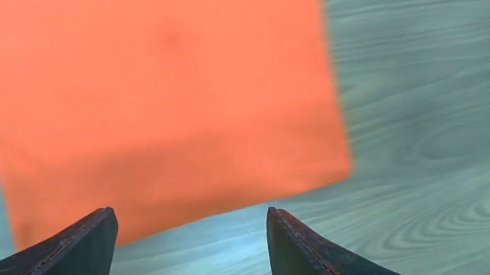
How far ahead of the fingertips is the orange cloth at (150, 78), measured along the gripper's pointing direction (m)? About 0.130 metres.
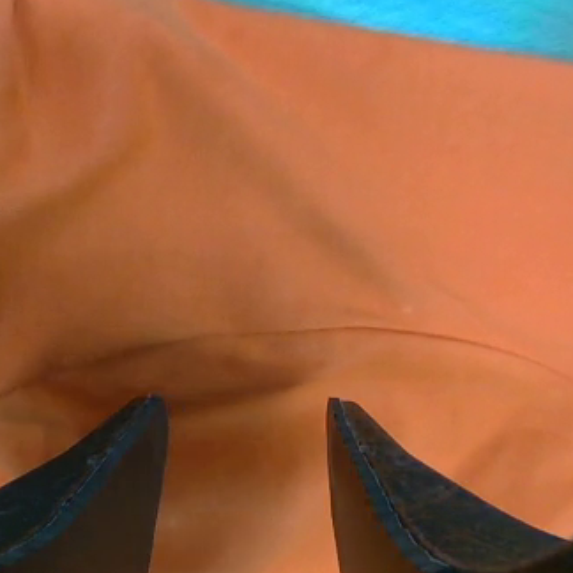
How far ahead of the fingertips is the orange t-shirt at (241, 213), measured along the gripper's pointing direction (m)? About 0.036 metres.
